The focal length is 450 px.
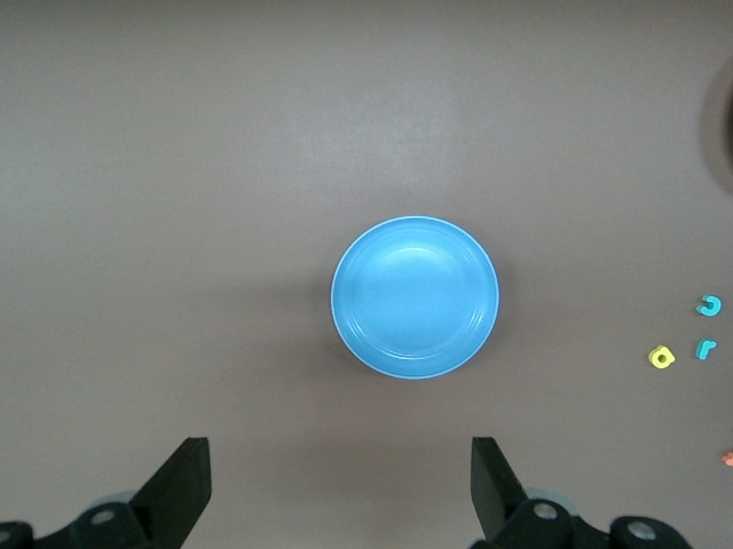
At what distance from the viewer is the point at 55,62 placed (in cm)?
50.9

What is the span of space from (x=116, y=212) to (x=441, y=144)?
400mm

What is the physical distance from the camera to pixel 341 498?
23.38 inches

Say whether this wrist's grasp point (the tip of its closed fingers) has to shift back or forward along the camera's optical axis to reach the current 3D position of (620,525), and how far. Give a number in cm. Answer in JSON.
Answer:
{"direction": "back", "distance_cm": 6.6}

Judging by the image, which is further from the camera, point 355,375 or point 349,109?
point 355,375

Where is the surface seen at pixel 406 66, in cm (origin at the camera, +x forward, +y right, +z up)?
(50.4, 4.1, 24.3)

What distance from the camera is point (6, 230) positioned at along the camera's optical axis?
0.543 meters

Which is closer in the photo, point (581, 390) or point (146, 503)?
point (146, 503)

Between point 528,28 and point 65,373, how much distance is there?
0.707 meters

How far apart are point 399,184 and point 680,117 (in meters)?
0.333

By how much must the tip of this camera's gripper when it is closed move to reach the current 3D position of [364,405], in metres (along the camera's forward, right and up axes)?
(0.408, 0.004, -0.100)

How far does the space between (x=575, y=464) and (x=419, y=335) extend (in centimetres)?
27.5

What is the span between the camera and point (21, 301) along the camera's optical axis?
557mm

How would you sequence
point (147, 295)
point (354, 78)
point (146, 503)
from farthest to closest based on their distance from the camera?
point (147, 295) > point (354, 78) > point (146, 503)

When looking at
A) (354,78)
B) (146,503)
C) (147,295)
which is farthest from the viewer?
(147,295)

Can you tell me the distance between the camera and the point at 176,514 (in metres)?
0.124

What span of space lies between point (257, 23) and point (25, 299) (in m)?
0.444

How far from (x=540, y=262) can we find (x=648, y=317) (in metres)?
0.156

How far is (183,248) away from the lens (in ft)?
1.780

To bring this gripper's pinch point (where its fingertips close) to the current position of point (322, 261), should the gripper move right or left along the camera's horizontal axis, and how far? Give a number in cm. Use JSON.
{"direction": "left", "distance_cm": 4.8}

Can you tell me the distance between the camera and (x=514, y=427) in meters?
0.574

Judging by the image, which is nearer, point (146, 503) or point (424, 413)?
point (146, 503)

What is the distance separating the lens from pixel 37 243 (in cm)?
54.5

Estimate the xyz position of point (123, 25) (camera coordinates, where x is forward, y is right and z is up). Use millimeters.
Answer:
(501, -282, 290)

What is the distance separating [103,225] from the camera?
54.0 cm

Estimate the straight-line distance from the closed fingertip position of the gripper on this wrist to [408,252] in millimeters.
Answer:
386

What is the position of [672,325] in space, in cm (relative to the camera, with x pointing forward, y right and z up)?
(54.9, 37.8, -5.7)
